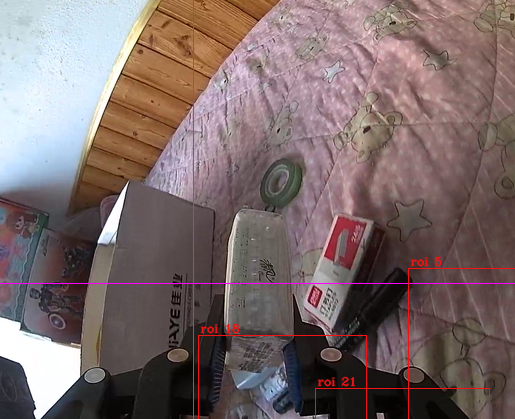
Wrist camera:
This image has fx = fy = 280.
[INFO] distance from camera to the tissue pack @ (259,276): 9.7 cm
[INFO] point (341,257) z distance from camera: 16.4 cm
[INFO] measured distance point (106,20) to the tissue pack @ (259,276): 64.6 cm
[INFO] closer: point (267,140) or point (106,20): point (267,140)
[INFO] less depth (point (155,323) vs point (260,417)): point (260,417)
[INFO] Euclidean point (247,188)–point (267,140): 6.0 cm
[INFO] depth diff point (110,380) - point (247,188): -25.3 cm
